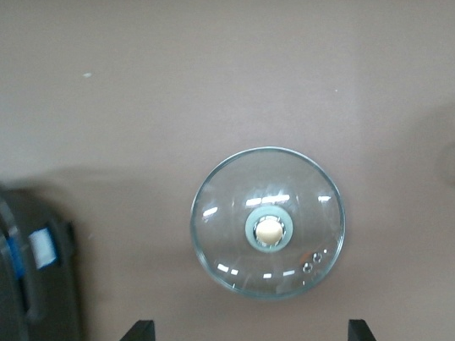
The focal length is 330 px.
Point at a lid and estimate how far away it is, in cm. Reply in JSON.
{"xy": [267, 227], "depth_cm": 45.8}
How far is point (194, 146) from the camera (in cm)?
50.1
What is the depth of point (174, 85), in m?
0.493
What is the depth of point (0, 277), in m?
0.360
